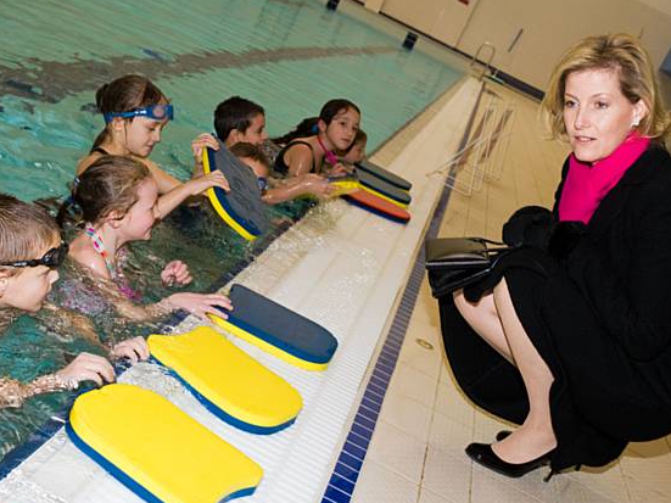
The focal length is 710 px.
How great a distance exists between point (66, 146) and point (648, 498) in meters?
3.36

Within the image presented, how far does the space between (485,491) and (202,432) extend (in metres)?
1.07

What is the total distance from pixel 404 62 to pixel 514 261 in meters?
15.8

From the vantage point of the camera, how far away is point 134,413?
180cm

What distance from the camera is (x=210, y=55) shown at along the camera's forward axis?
25.1ft

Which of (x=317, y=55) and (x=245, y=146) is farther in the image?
(x=317, y=55)

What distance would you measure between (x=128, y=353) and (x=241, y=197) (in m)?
1.36

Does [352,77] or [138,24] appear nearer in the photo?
[138,24]

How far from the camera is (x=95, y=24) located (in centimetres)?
657

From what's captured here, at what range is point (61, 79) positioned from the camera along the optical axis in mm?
4772

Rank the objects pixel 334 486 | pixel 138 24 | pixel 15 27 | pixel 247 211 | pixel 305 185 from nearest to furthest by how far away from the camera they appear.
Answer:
pixel 334 486, pixel 247 211, pixel 305 185, pixel 15 27, pixel 138 24

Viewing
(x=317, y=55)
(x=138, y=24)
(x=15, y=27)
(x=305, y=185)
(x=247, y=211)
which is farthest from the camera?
(x=317, y=55)

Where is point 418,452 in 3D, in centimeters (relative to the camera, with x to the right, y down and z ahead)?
(29, 70, 245)

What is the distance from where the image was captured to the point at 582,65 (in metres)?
2.22

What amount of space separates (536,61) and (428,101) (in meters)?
11.9

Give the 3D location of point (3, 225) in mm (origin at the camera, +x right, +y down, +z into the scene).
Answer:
(-853, -66, 1825)

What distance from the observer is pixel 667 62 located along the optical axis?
66.9 ft

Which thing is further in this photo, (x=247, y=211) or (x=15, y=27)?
(x=15, y=27)

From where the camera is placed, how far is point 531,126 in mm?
15352

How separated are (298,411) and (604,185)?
1226 millimetres

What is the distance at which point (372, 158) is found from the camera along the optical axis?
657 centimetres

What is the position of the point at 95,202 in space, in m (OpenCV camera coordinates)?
(-0.81, -0.16, 2.39)

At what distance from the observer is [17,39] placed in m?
5.09
